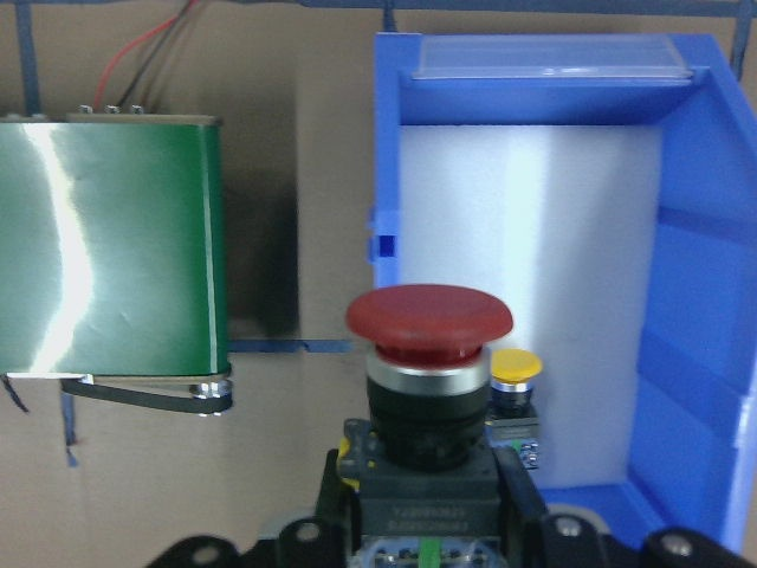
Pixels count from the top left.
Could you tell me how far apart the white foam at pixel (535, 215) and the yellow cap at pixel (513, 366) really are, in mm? 100 mm
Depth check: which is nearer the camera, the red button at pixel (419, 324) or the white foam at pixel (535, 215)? The red button
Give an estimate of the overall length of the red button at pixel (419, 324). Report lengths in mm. 41 mm
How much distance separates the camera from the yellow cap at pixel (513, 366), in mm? 363 mm
